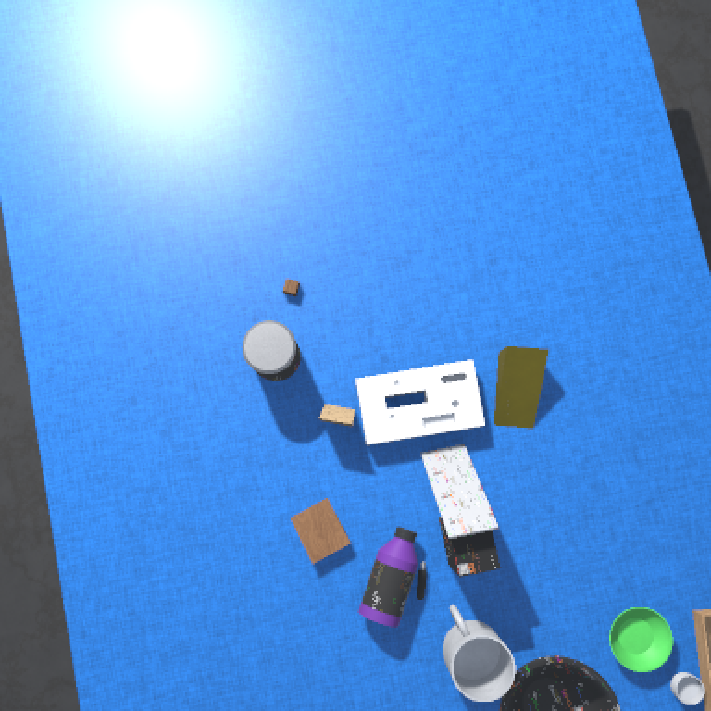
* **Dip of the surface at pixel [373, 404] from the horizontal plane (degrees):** 0°
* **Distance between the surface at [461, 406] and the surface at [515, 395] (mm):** 81 mm
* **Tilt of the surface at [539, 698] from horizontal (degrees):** 0°
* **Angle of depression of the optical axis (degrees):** 83°
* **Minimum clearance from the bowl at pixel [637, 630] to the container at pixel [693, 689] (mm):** 35 mm
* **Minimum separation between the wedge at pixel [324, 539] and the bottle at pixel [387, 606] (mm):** 40 mm
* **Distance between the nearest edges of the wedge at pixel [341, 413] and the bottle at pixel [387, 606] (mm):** 155 mm
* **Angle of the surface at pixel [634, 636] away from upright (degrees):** 90°
